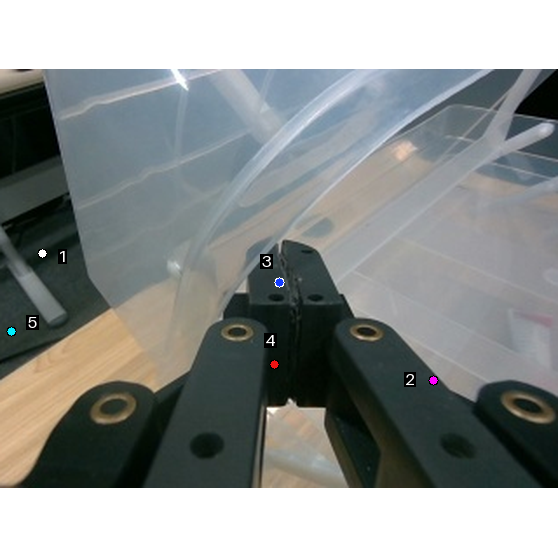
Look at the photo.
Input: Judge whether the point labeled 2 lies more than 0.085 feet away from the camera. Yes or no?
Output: yes
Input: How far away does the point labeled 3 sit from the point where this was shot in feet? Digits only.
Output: 0.3
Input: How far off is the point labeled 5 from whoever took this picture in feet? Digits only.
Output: 4.1
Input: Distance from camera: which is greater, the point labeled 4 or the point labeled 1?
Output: point labeled 1
